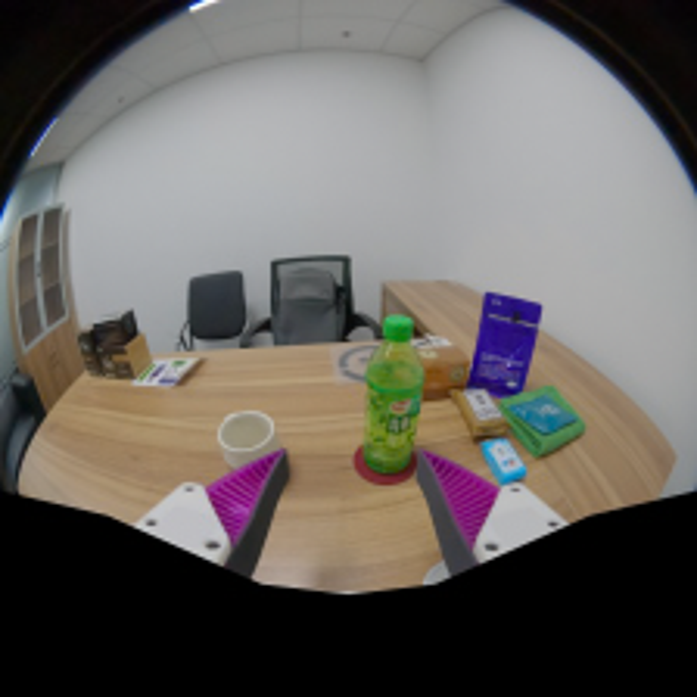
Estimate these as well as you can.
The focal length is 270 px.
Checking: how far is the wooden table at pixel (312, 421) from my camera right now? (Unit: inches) approx. 17.2 inches
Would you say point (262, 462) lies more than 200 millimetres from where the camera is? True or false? false
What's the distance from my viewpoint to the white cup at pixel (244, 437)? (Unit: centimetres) approx. 33.9 centimetres
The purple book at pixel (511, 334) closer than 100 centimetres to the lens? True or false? true
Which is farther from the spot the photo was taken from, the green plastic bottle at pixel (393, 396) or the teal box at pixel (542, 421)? the teal box
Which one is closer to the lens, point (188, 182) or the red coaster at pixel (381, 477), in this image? the red coaster at pixel (381, 477)
